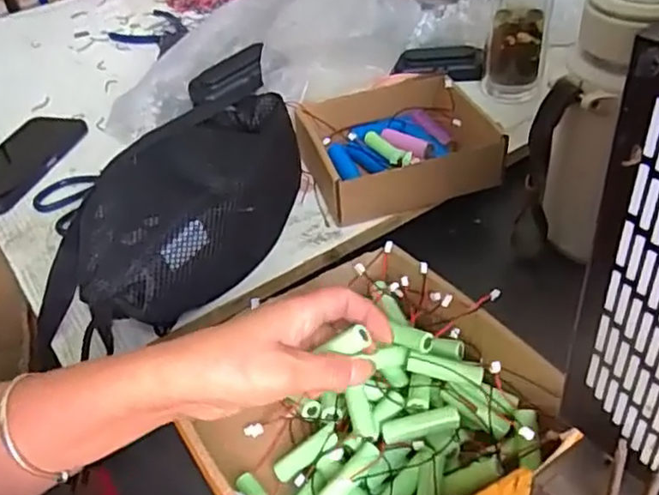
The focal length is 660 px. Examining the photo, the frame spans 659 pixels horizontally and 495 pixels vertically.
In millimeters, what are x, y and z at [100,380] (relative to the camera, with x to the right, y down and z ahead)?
(-123, 71, 349)

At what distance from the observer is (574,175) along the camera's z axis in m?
0.521

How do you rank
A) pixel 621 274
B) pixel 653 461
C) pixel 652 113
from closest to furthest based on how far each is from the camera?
pixel 652 113 → pixel 621 274 → pixel 653 461

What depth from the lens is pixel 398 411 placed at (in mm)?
429

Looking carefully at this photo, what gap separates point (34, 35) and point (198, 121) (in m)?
0.580

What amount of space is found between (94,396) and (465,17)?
630mm

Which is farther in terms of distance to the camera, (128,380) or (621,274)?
(128,380)

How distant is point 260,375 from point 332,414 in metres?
0.110

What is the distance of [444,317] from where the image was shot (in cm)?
45.3

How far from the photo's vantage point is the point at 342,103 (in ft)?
2.164

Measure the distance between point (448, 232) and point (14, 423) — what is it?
422 mm

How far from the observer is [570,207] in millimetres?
548

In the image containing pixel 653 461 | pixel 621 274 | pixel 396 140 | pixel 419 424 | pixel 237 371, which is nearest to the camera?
pixel 621 274

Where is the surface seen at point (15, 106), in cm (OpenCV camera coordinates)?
(-40.1, -18.0, 83.0)

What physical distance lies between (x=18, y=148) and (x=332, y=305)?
0.518m

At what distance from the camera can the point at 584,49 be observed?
1.578ft

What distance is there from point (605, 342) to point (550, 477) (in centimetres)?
6.2

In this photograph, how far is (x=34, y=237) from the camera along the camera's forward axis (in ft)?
1.999

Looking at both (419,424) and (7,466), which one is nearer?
(7,466)

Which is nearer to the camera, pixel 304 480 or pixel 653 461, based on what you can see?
pixel 653 461

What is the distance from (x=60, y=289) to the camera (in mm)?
506

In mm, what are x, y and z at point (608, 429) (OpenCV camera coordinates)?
(83, 54, 198)

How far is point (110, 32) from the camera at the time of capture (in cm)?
100.6
